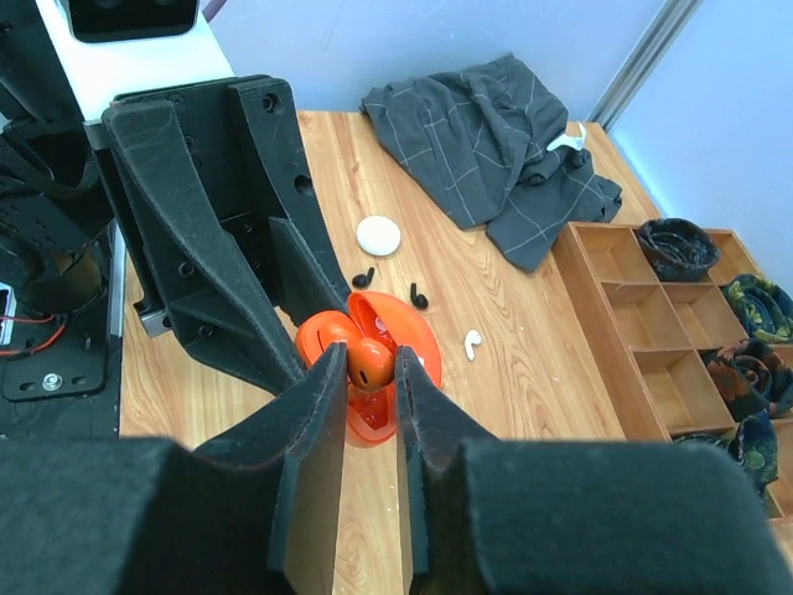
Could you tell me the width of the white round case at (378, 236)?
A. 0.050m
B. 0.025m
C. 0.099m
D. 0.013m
A.
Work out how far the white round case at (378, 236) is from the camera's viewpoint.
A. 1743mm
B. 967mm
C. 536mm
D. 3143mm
C.
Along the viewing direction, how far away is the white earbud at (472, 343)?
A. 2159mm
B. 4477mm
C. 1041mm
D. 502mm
D.
